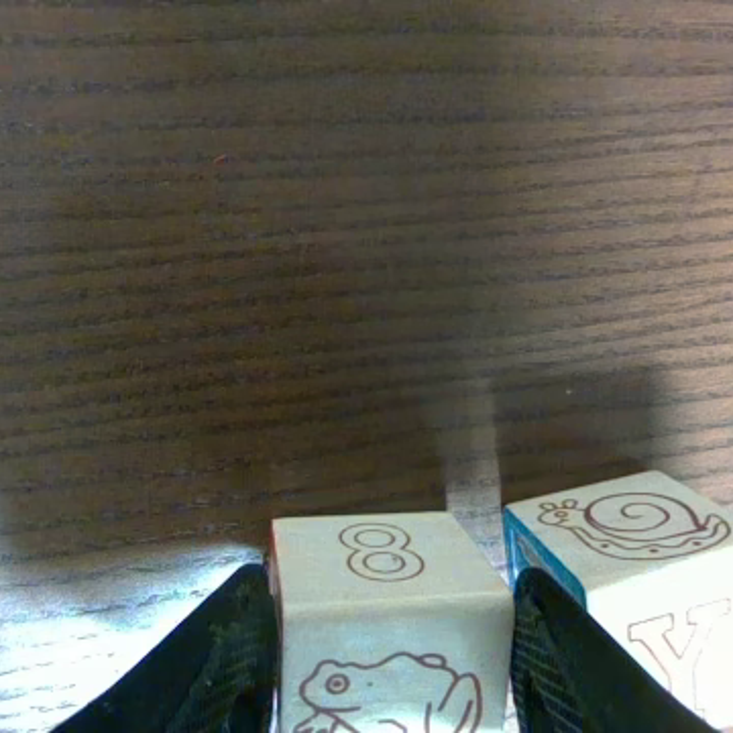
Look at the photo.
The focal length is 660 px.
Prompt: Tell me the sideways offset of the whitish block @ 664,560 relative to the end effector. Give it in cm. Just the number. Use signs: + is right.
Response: +3.9

